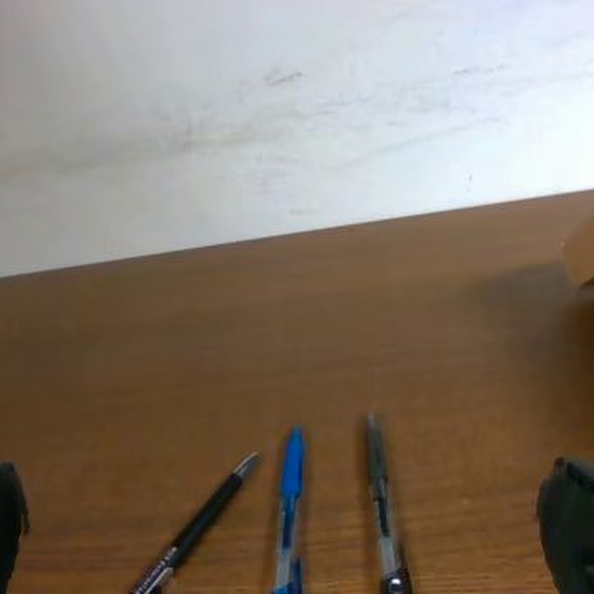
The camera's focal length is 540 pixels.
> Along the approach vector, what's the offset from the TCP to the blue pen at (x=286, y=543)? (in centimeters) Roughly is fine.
approximately 12 centimeters
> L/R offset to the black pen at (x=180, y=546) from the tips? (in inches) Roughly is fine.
2 inches left
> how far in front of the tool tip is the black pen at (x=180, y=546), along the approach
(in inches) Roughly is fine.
approximately 5 inches
